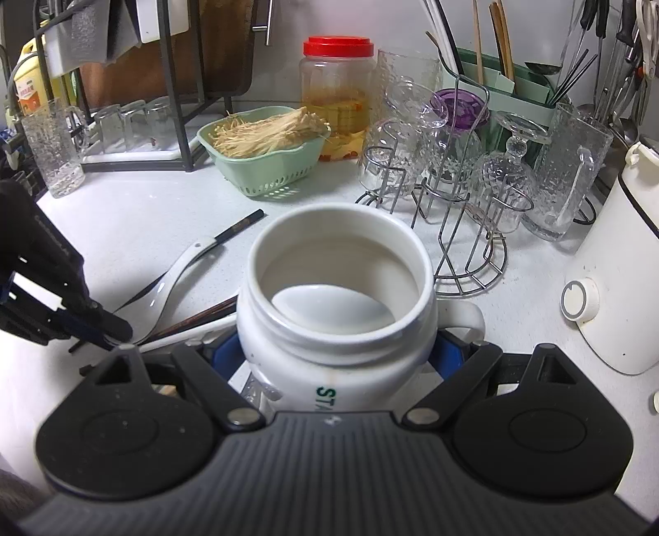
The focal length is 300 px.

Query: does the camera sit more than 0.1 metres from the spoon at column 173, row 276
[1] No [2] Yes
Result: 2
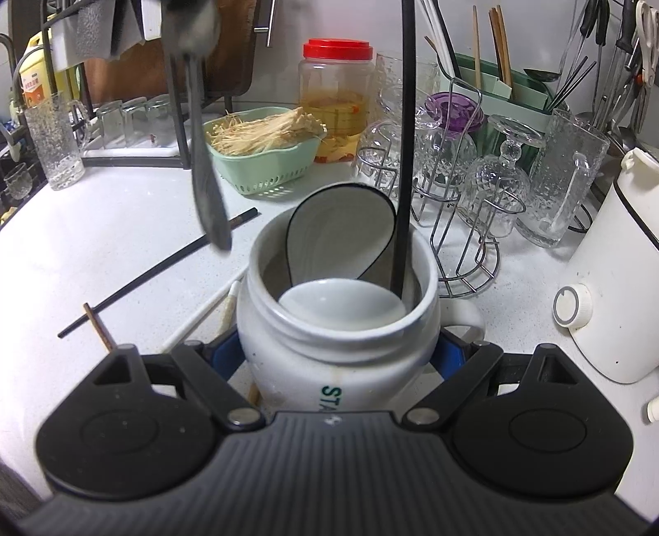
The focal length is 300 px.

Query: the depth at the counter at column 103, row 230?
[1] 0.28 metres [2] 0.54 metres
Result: 1
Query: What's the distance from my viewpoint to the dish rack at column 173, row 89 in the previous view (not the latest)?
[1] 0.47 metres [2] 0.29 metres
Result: 2
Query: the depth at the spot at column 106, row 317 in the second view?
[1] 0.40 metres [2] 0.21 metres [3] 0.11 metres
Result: 2
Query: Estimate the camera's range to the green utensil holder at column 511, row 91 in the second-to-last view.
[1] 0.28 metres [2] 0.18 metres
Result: 1
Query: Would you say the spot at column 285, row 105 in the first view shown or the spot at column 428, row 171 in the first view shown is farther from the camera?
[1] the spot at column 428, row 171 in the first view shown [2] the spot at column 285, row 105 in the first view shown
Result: 2
